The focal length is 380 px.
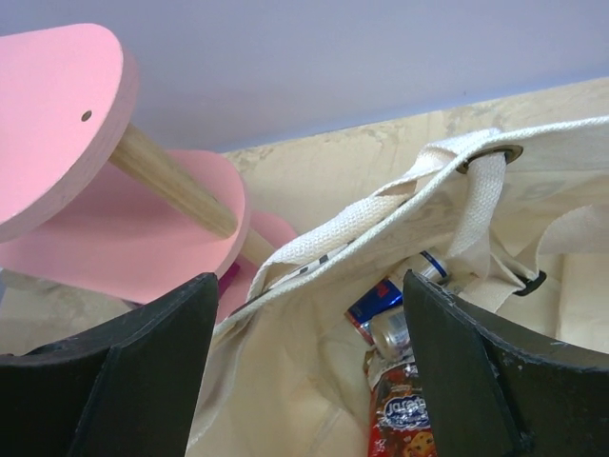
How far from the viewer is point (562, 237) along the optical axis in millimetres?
247

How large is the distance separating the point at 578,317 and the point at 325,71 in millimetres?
431

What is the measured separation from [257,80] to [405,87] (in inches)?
8.69

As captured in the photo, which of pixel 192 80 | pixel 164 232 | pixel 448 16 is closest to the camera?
pixel 164 232

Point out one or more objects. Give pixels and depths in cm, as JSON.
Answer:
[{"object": "drink can", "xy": [396, 319], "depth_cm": 38.4}, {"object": "red snack packet", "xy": [399, 423], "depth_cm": 33.0}, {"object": "bag", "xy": [286, 380], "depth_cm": 38.5}]

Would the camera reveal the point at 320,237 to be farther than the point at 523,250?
No

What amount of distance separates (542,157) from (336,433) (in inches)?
11.71

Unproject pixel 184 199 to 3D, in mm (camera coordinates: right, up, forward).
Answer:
(-104, 28, 304)

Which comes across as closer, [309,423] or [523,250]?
[523,250]

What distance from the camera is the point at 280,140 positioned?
0.664 meters

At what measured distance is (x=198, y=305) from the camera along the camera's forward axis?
0.122 metres

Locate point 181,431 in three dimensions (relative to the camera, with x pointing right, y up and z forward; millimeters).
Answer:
(-38, -57, 107)

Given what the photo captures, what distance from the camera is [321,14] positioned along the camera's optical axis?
0.455 metres

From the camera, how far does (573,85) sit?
20.57 inches

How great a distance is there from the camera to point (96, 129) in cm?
22.0

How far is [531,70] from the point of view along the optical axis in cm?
51.8

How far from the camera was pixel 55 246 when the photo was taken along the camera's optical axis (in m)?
0.444

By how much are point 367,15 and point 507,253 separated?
350mm
